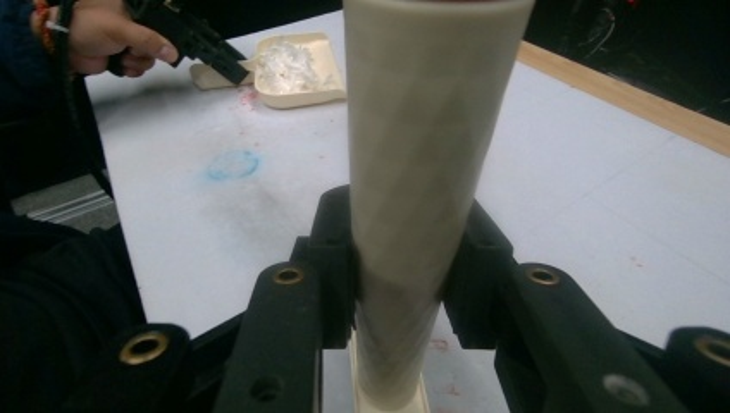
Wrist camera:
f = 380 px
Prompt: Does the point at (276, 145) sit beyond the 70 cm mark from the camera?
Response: No

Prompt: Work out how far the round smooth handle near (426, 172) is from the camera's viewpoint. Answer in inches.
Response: 2.5 in

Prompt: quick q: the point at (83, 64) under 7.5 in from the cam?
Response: No

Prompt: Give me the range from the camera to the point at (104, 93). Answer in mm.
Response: 467 mm

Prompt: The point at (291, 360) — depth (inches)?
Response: 2.0 in

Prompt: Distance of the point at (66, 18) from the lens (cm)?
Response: 34.3 cm

